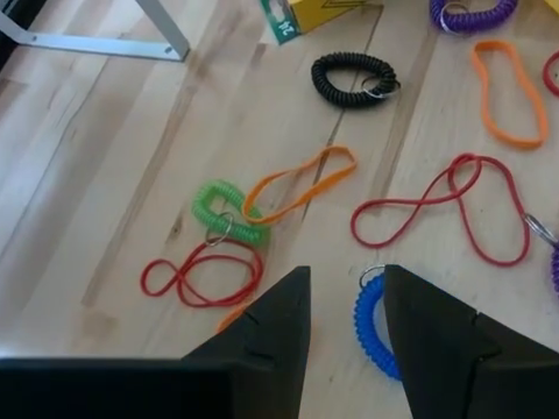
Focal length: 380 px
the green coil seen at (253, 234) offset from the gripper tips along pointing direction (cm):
11.5
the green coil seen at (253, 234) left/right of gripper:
left
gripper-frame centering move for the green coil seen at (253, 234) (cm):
4.8 to the left / 3.5 down
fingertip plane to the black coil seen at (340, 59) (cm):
17.8
